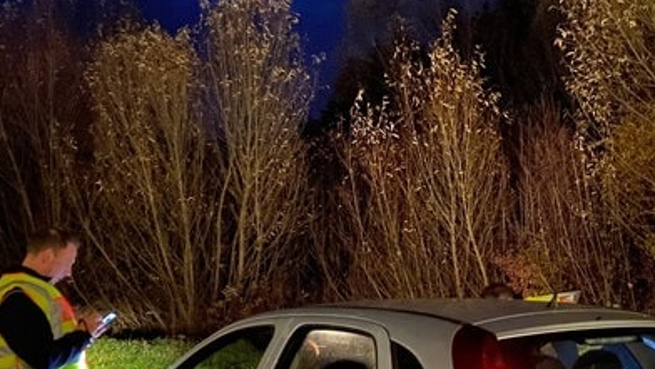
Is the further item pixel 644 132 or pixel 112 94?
pixel 112 94

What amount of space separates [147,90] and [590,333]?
15.5 m

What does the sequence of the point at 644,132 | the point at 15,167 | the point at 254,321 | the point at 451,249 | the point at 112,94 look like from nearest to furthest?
the point at 254,321 < the point at 644,132 < the point at 451,249 < the point at 112,94 < the point at 15,167

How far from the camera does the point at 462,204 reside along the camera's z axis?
1550 centimetres

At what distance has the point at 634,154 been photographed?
1219cm

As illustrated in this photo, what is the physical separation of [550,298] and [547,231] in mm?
10977

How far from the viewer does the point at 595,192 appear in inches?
571

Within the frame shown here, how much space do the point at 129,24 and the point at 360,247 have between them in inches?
254

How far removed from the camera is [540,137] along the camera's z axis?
1552 cm

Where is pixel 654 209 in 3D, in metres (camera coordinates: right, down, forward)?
(3.97, 0.30, 12.49)

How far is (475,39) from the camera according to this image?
30676 millimetres

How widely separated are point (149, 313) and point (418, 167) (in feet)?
22.3

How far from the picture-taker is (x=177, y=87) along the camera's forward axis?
1842cm

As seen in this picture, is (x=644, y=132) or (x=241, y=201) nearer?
(x=644, y=132)

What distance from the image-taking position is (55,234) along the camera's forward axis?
560 cm

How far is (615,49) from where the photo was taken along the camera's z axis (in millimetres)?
11771

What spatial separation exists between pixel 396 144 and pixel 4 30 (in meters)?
10.7

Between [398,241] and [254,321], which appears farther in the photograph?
[398,241]

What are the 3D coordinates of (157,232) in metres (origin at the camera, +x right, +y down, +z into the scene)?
(-3.06, 0.88, 19.14)

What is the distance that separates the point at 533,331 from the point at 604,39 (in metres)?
9.22

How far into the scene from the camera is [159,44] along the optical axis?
18409 mm

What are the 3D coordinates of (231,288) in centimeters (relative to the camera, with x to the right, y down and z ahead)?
(-175, 189, 1918)

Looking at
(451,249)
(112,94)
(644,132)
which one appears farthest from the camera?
(112,94)
